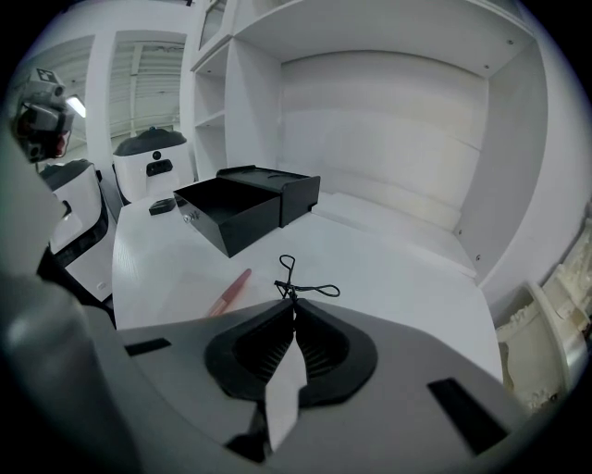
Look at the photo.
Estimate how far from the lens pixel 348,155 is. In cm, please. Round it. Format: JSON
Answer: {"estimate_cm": 40}
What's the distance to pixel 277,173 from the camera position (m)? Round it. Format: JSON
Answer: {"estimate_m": 0.36}
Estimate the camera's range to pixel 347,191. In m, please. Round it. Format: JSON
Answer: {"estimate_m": 0.45}
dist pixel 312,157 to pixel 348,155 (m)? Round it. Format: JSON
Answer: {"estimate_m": 0.13}
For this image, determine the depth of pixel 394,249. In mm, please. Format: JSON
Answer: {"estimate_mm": 224}
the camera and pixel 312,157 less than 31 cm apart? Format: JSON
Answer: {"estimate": false}
